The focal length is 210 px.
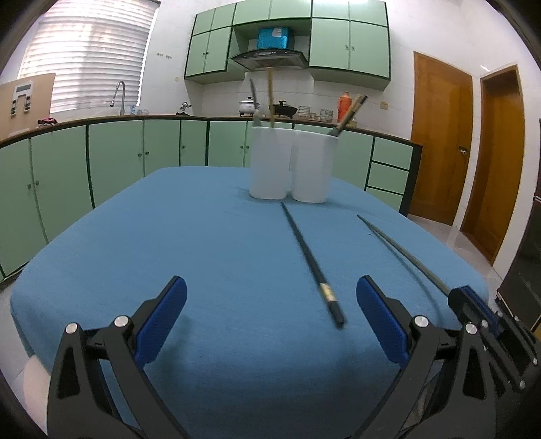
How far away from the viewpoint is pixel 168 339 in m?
0.10

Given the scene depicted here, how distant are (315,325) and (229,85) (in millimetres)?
2950

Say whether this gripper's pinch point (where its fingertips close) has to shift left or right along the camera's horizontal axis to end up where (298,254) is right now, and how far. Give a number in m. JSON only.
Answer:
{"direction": "right", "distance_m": 0.026}

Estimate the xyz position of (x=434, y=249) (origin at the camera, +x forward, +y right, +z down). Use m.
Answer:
(0.240, 0.244, 0.040)

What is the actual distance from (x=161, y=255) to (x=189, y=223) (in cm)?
7.3

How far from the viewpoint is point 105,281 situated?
131mm

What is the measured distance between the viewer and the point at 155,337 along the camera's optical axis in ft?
0.22

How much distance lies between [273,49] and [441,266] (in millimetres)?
2267

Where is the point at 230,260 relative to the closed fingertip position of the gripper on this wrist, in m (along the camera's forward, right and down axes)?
(0.057, -0.038, 0.000)

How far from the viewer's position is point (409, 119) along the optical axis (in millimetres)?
1753

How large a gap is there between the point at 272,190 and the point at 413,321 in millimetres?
315

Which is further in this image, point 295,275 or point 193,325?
point 295,275

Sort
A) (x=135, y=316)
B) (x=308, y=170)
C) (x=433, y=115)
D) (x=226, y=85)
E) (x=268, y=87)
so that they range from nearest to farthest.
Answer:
(x=135, y=316) < (x=268, y=87) < (x=308, y=170) < (x=433, y=115) < (x=226, y=85)

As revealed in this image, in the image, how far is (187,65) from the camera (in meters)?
1.92

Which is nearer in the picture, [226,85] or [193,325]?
[193,325]

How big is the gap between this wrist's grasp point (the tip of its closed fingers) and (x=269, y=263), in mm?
57

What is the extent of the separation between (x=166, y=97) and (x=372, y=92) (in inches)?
92.96

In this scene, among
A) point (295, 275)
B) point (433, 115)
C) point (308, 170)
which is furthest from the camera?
point (433, 115)

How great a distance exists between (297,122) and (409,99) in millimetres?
1415

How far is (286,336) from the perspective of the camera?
117 millimetres

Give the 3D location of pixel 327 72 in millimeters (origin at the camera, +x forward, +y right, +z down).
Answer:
(1619, 552, -1487)

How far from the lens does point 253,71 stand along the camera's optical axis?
7.046 ft

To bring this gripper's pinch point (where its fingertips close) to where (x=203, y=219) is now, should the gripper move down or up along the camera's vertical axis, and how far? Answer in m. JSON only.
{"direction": "up", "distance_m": 0.039}

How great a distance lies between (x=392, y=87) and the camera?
1685 mm

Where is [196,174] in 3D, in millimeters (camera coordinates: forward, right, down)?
(510, -197, -126)

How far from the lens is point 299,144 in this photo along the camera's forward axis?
32.9 cm

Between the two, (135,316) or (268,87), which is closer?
(135,316)
